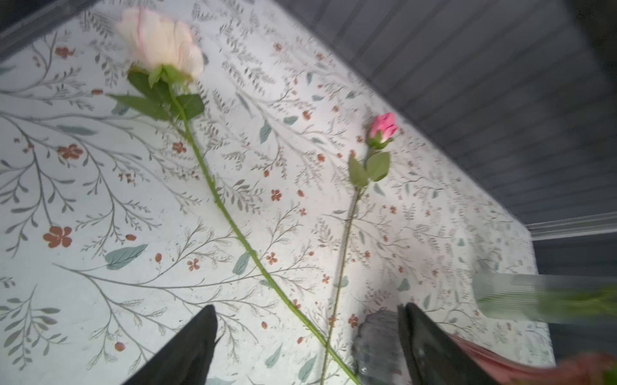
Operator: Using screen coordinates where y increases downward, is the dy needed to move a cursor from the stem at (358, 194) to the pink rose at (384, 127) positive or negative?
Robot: negative
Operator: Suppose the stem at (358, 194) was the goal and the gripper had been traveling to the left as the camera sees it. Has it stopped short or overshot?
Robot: overshot
